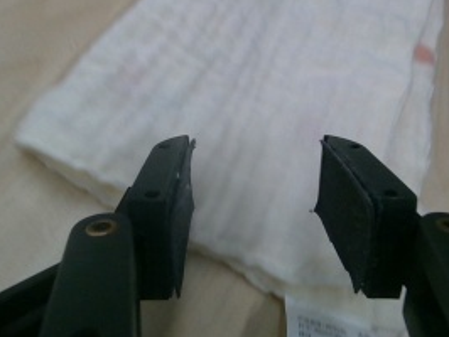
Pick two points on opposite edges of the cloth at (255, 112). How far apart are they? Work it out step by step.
True size ≈ 16.8 cm
Edge pixels: (64, 81), (429, 140)
Size in pixels = √((429 - 64)² + (140 - 81)²) = 370 px
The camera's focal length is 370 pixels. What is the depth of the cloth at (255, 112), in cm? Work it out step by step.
Depth = focal length × true size / size in pixels = 370 × 16.8 / 370 = 16.8 cm
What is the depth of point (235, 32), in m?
0.18
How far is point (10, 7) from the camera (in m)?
0.16
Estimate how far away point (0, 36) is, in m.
0.15
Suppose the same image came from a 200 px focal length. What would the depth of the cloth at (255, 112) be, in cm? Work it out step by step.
Depth = focal length × true size / size in pixels = 200 × 16.8 / 370 = 9.1 cm
